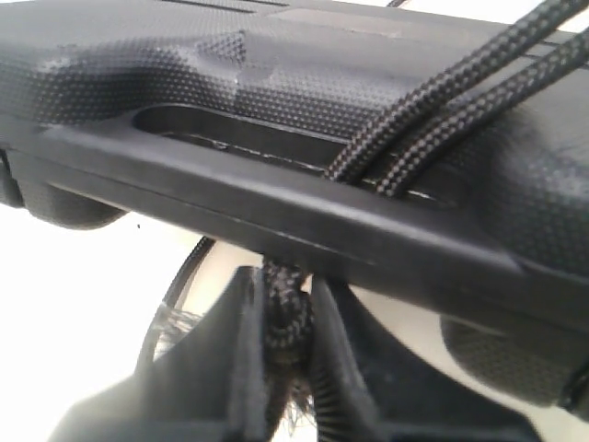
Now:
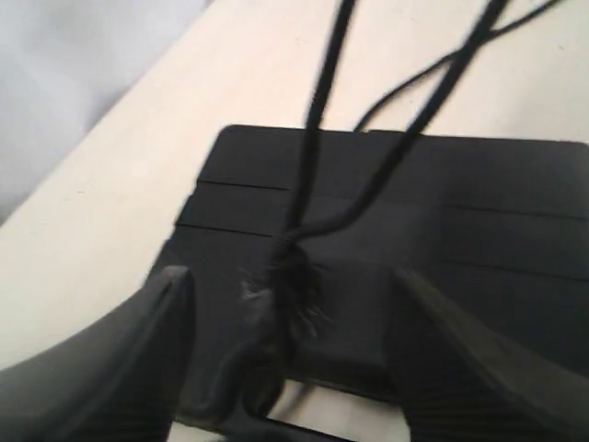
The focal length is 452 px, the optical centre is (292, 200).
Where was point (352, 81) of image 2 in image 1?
out of view
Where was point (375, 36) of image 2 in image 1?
out of view
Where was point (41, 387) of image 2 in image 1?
on the gripper
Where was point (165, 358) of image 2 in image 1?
on the gripper
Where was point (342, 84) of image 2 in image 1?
out of view
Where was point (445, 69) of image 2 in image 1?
out of view
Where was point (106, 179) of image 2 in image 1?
hidden
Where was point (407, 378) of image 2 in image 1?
on the gripper
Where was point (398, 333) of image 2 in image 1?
on the gripper
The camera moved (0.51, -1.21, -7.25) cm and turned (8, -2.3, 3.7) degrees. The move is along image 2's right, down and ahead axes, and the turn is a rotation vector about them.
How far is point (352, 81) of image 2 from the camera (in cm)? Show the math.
Match in image 1: out of view, so can't triangulate
Depth by eye ~ 44.9 cm
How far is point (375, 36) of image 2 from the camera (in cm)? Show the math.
Match in image 1: out of view, so can't triangulate
Depth by eye ~ 47.7 cm
